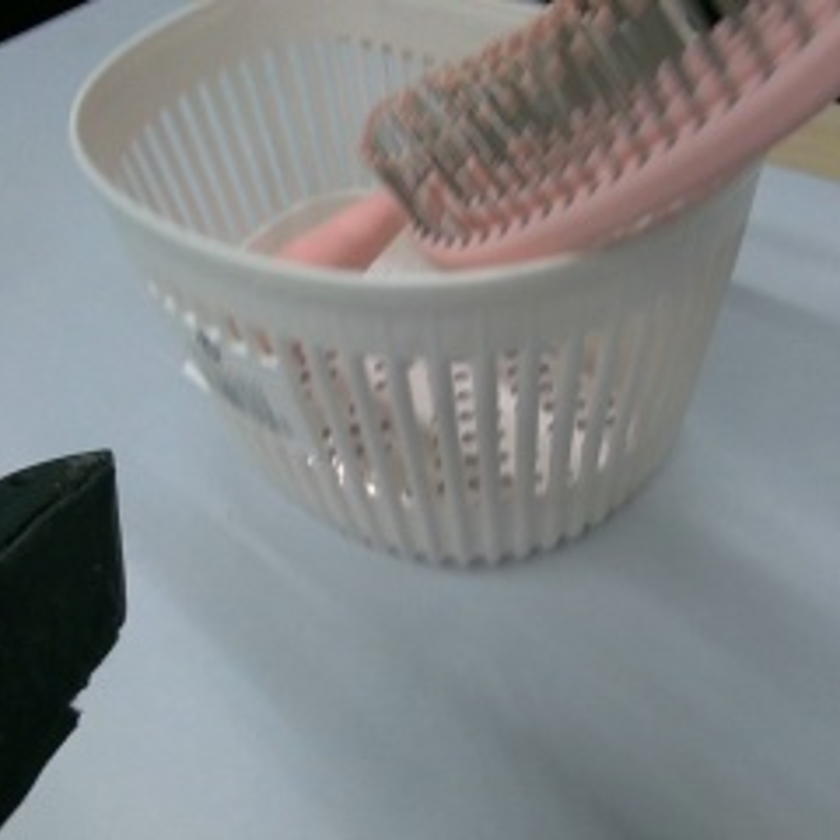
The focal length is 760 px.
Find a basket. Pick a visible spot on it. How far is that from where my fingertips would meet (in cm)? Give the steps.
Where the fingertips would meet: pixel (468, 464), depth ≈ 11.2 cm
Basket: pixel (453, 407), depth ≈ 15.1 cm
Forward = object depth - fingertip depth = 15.1 - 11.2 = 3.9 cm
Right of the fingertips ≈ 0.0 cm
Down from the fingertips ≈ -0.9 cm
Distance = sqrt(forward^2 + right^2 + down^2) = sqrt(3.9^2 + 0.0^2 + (-0.9)^2) = 4.0 cm
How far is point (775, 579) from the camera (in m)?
0.188
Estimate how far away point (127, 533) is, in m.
0.223
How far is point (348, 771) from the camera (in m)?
0.172
